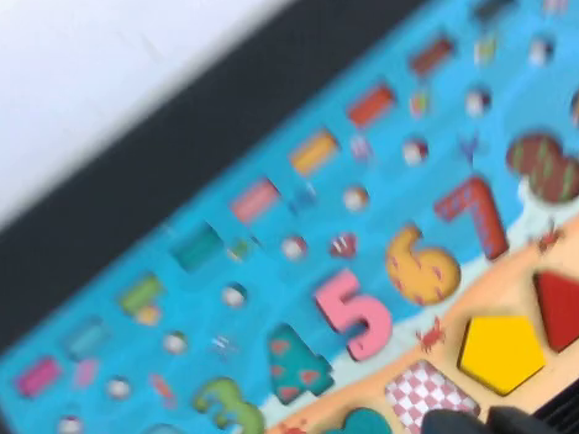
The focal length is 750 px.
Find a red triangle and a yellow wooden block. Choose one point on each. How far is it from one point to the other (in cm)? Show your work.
Red triangle: pixel (559, 294), depth ~ 37.2 cm
Yellow wooden block: pixel (501, 349), depth ~ 36.9 cm
Offset across the image ~ 4.0 cm
Depth offset = 37.2 - 36.9 = 0.3 cm
Total distance = sqrt(offset across the image**2 + depth offset**2) = sqrt(4.0**2 + 0.3**2) = 4.0 cm
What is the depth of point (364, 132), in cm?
42.6
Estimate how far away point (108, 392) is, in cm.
41.2
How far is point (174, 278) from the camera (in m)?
0.425
